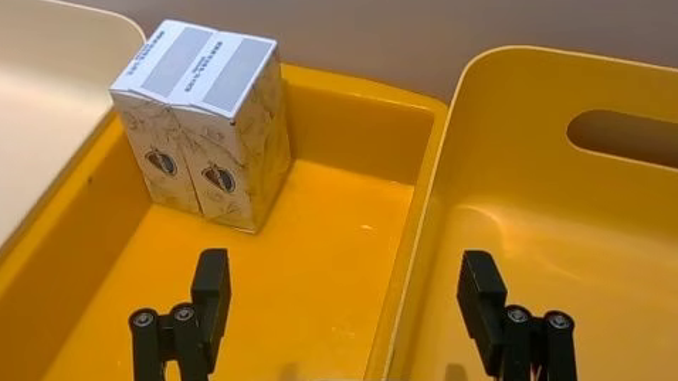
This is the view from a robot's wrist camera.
(1) What's the actual width across the small white carton located at (200, 94) (mm)? Format: JSON
Solution: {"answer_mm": 99}
